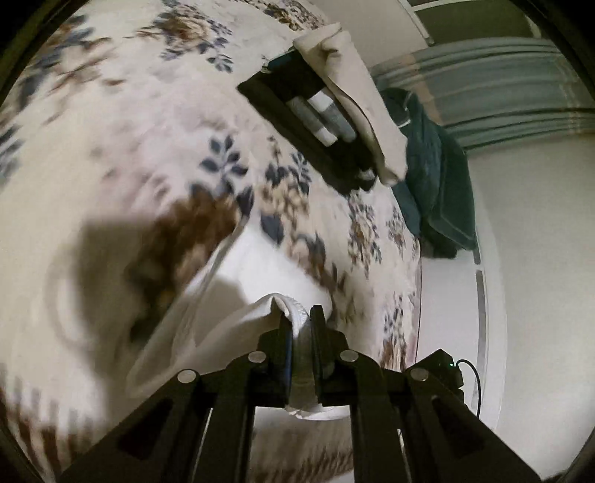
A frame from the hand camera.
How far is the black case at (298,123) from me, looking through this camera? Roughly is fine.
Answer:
0.32 metres
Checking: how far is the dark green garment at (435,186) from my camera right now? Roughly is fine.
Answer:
0.73 metres
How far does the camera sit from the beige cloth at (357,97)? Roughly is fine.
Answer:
0.27 metres
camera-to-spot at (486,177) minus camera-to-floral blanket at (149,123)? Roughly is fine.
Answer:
0.83 metres
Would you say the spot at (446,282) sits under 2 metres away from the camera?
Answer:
yes
